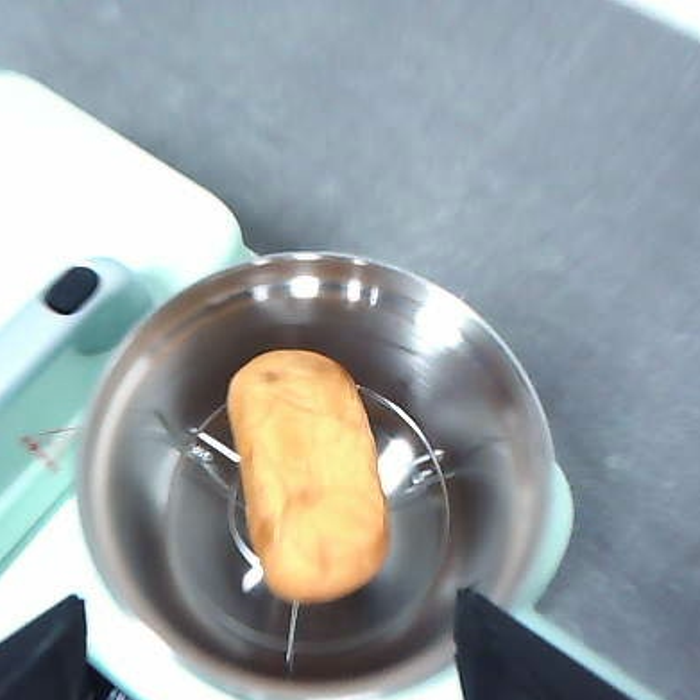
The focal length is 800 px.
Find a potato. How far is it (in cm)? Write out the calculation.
Position in the image: (299, 426)
Edges: (288, 350), (331, 599)
Span in pixels = sqrt((331 - 288)**2 + (599 - 350)**2) = 253 px
Real span ~ 8.8 cm
Depth = focal length * real span / span in pixels = 800 * 8.8 / 253 = 27.8 cm
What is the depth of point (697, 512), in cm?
40.1
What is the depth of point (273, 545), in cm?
26.3
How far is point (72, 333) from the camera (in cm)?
29.9
